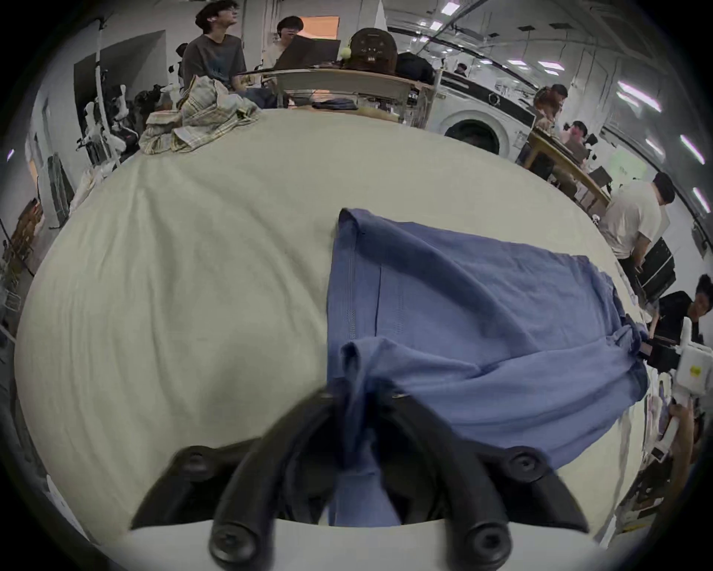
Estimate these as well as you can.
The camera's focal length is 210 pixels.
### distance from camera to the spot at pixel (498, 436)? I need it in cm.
Looks like 10.8 centimeters.

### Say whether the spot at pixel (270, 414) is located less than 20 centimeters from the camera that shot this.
yes

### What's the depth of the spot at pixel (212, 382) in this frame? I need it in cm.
The spot at pixel (212, 382) sits about 11.2 centimeters away.

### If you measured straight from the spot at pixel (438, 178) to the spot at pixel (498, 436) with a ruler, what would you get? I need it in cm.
Estimated: 36.5 centimeters.

